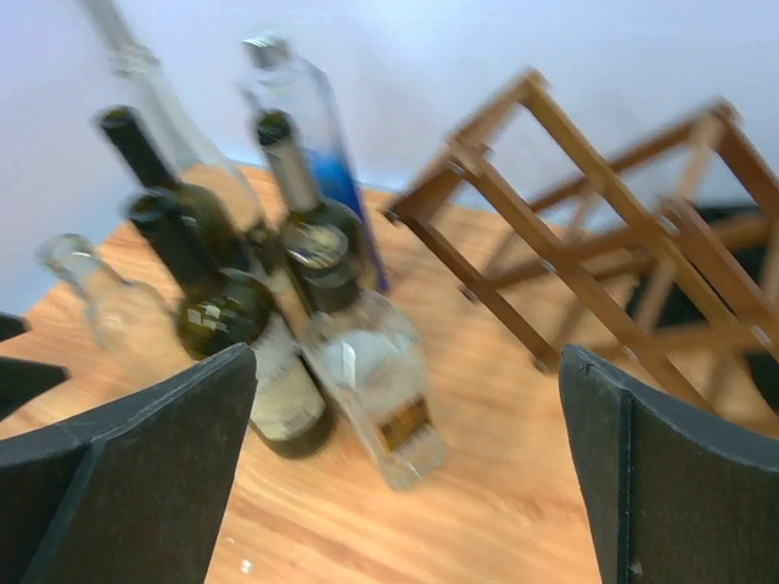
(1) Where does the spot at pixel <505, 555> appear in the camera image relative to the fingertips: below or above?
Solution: below
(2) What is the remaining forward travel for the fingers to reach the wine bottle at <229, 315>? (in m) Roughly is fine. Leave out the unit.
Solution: 0.14
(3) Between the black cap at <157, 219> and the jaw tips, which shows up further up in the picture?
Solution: the black cap at <157, 219>
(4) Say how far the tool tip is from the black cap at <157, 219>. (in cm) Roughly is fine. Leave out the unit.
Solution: 22
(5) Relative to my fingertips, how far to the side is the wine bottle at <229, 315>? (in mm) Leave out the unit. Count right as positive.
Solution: -132
